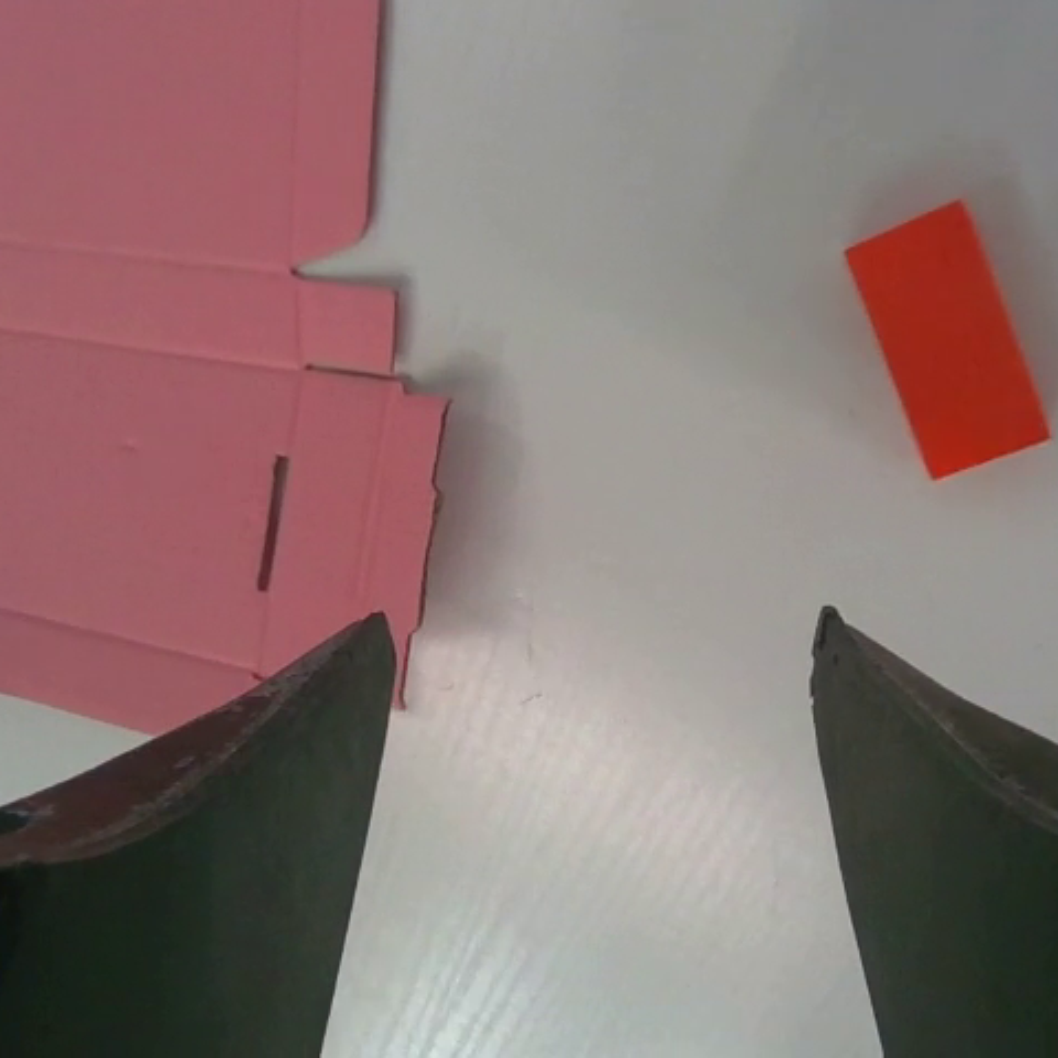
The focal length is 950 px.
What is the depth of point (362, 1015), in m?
0.277
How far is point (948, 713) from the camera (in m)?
0.104
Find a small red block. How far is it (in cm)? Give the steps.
Location: (922, 270)
Edge pixels: (904, 225), (993, 458)
Apparent size = sqrt((993 - 904)^2 + (458 - 225)^2) = 249 px
Physical size: about 4.9 cm
Depth = focal length * physical size / apparent size = 950 * 4.9 / 249 = 18.7 cm
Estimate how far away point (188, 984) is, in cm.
7.6
